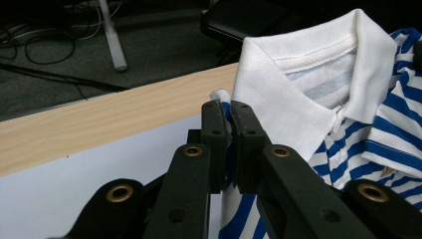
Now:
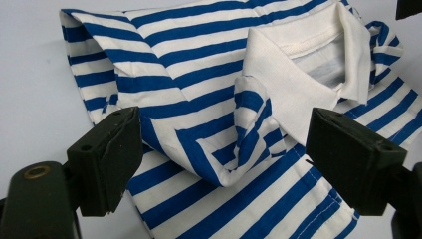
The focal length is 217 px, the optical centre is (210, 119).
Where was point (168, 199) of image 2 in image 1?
out of view
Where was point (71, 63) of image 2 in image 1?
out of view
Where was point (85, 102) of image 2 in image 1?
out of view
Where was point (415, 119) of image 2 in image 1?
out of view
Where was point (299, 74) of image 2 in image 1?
moved
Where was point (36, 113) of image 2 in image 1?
out of view
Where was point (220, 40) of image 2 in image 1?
out of view
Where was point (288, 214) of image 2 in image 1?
out of view
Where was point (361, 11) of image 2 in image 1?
out of view
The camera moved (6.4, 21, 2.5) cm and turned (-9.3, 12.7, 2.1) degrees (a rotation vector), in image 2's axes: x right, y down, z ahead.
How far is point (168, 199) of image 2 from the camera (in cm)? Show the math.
Same point in image 1: out of view, so can't triangulate
Estimated depth ≈ 11.8 cm
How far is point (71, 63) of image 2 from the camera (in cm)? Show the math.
Same point in image 1: out of view, so can't triangulate
Estimated depth ≈ 14.3 cm
